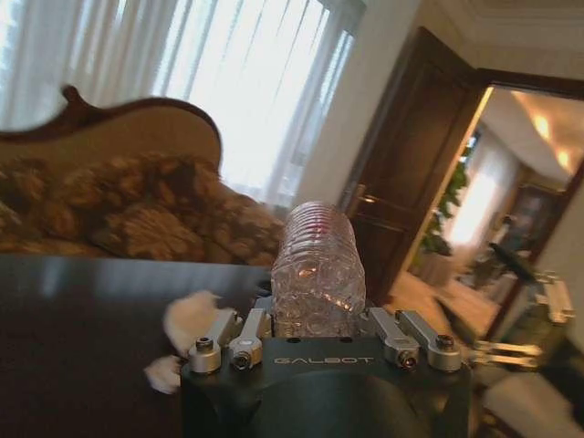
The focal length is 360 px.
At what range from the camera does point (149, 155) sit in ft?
5.30

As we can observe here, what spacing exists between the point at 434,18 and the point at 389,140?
84.3 cm

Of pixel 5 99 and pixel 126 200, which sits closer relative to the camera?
pixel 126 200

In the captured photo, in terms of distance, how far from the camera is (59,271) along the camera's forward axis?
0.53 metres

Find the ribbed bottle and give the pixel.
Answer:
(318, 269)

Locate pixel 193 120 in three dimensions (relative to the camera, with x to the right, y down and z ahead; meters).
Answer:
(-0.521, -0.534, 1.872)

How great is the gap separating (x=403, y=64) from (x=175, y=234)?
5.591 ft

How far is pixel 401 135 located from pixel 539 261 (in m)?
1.20

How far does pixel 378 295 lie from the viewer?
290.6cm

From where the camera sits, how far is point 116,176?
1.52m

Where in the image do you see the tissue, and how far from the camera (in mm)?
(190,316), 506 mm

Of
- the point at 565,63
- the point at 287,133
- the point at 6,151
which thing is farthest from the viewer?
the point at 287,133

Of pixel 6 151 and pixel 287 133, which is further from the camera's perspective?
pixel 287 133

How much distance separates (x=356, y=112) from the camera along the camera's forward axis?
2428mm

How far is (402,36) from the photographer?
2225 mm

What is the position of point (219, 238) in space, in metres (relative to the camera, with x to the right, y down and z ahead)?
(-0.347, 0.072, 1.681)

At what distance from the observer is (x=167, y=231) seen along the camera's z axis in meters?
1.51

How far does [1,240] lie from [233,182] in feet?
6.25

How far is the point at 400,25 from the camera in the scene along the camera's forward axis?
88.68 inches
